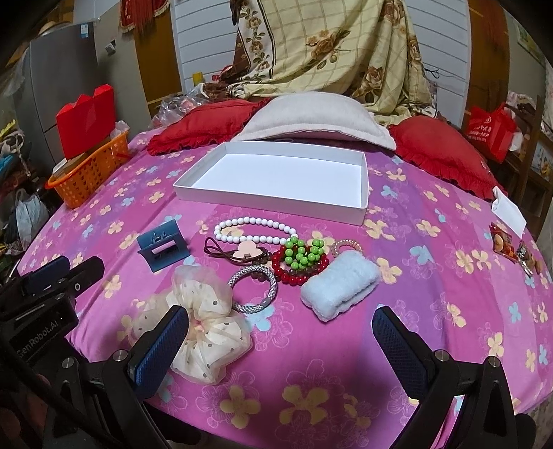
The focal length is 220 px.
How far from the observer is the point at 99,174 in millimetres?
498

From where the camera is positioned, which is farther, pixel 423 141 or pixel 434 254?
pixel 423 141

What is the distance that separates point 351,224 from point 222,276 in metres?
0.20

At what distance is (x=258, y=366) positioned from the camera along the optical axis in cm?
17.5

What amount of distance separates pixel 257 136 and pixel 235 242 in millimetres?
359

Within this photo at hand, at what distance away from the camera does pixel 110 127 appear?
0.49 metres

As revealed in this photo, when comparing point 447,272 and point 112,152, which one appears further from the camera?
point 112,152

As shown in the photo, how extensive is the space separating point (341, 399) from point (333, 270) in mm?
131

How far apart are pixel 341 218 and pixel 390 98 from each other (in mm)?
936

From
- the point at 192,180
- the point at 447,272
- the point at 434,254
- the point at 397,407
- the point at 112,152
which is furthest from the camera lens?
the point at 112,152

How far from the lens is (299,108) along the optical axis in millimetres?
526

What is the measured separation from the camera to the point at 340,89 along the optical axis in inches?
33.35

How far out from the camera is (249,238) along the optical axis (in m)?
0.29

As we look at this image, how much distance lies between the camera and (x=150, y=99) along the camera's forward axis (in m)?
1.21

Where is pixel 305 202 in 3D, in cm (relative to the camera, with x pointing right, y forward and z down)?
(4.0, 30.7, -3.2)

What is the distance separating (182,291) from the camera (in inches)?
7.92

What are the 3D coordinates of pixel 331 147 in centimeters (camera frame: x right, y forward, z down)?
(11.9, 44.9, -17.1)

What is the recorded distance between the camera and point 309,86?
0.84 meters

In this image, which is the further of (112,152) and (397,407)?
(112,152)

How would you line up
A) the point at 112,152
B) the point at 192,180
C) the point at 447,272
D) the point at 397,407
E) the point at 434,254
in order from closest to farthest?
1. the point at 397,407
2. the point at 447,272
3. the point at 434,254
4. the point at 192,180
5. the point at 112,152

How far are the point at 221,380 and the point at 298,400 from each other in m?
0.08

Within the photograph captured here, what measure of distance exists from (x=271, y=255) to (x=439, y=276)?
0.727 ft

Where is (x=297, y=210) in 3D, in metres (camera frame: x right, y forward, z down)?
(0.032, 0.325, -0.022)
